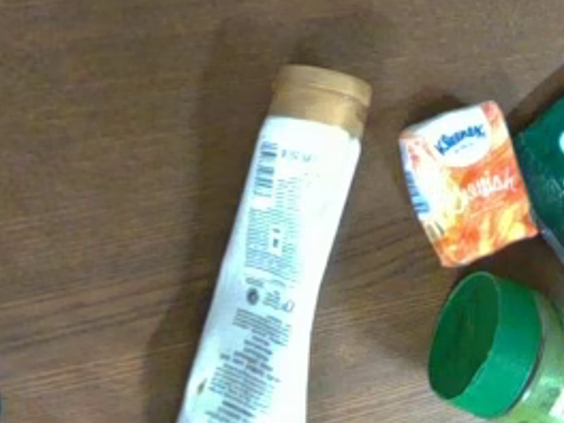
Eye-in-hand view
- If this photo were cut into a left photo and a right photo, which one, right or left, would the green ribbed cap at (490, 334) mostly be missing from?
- left
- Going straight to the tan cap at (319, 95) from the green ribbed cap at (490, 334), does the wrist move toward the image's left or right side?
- left
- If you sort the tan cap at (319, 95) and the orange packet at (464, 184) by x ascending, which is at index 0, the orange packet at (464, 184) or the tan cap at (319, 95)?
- the tan cap
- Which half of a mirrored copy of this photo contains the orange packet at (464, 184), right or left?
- left
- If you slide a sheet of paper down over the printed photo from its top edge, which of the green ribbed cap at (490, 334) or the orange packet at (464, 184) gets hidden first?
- the orange packet
